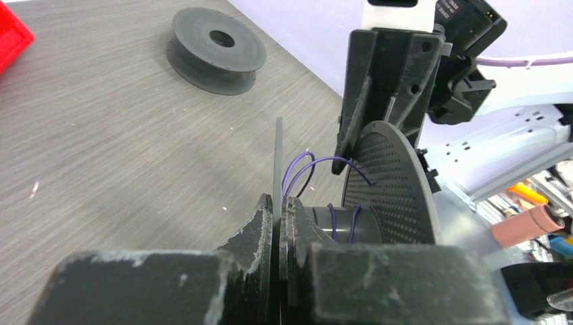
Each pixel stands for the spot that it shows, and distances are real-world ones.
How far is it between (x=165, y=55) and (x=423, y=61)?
53.2 centimetres

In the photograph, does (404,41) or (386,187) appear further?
(404,41)

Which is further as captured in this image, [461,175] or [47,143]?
[461,175]

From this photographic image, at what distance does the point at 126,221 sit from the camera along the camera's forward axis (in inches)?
15.14

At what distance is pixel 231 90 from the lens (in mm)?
622

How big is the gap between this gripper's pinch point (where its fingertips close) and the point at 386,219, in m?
0.063

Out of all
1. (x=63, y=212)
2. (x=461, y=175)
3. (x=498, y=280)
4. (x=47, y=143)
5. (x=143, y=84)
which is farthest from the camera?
(x=461, y=175)

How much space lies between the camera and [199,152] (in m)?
0.501

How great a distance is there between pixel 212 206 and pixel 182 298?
0.441m

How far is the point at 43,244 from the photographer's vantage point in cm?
33.0

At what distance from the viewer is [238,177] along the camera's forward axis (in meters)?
0.509

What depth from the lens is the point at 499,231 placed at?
0.778 metres

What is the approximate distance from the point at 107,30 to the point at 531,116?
757 mm

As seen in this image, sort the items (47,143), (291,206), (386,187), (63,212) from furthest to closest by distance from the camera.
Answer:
(47,143) > (63,212) > (386,187) > (291,206)

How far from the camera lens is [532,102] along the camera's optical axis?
37.6 cm

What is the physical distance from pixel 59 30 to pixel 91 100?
16.6 centimetres

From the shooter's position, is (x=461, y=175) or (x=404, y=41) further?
(x=461, y=175)

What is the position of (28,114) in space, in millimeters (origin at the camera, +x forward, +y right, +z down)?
(404, -361, -69)

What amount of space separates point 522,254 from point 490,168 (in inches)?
10.32

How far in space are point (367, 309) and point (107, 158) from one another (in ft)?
1.555

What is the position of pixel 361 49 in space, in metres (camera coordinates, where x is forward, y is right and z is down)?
(0.240, 0.062, -0.094)

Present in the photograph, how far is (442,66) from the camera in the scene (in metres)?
0.322

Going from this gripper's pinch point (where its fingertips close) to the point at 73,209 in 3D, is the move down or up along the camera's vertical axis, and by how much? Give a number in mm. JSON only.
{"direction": "down", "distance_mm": 40}

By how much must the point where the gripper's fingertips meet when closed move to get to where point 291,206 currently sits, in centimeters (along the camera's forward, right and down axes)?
(-2.9, 0.5, 0.0)

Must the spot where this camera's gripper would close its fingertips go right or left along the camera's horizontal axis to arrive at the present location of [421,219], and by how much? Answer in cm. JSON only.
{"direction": "right", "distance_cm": 6.3}

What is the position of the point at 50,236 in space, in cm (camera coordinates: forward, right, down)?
(33.7, -27.6, 8.6)

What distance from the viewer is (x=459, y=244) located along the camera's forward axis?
0.692 metres
